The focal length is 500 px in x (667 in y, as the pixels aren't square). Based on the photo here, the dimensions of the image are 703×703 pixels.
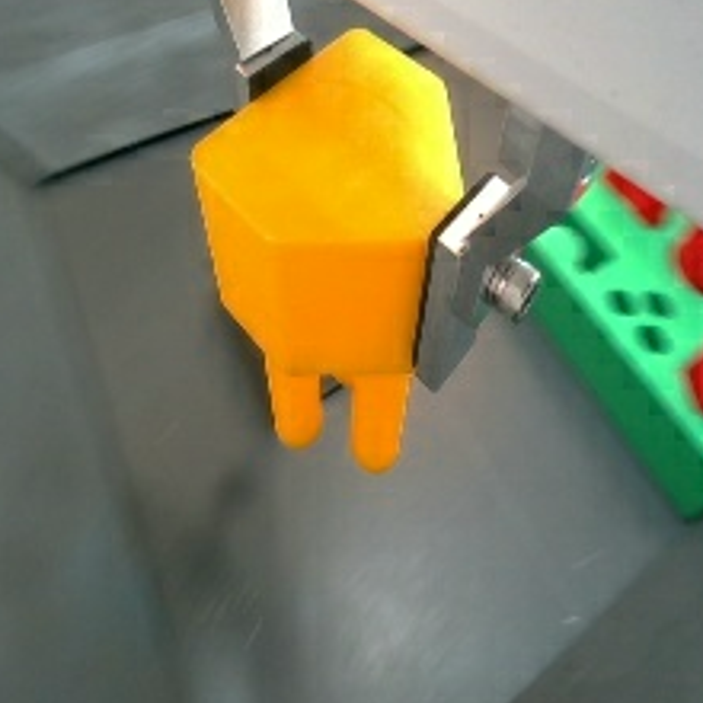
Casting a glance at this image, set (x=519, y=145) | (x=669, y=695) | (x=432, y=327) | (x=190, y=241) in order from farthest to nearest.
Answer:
(x=190, y=241) > (x=669, y=695) > (x=432, y=327) > (x=519, y=145)

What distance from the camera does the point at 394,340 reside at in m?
0.13

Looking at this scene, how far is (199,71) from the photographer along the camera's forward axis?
537 millimetres

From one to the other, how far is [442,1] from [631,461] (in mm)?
407

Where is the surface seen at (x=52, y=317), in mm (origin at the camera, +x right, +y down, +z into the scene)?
(-241, -20, 390)

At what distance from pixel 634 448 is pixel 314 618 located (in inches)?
10.94

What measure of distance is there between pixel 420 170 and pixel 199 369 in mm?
322

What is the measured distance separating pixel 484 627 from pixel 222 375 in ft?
0.80

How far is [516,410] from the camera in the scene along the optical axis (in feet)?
1.37

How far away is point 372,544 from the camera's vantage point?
1.166 feet

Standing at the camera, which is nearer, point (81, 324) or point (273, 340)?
point (273, 340)

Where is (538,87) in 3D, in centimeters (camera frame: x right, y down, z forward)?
(2.7, -2.8, 7.3)

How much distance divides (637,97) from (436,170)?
59 millimetres

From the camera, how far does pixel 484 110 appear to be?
0.60 metres

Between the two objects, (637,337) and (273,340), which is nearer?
(273,340)

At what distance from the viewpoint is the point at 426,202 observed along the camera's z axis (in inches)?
4.54

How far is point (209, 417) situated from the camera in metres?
0.39

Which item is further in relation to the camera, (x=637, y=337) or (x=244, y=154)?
(x=637, y=337)

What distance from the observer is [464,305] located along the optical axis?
115 mm

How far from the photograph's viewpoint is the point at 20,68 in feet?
1.56

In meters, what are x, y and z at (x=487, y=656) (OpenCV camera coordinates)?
(0.090, 0.152, 0.329)

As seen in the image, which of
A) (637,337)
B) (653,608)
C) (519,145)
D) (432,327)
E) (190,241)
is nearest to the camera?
(519,145)

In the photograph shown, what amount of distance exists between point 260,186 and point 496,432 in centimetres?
33.0
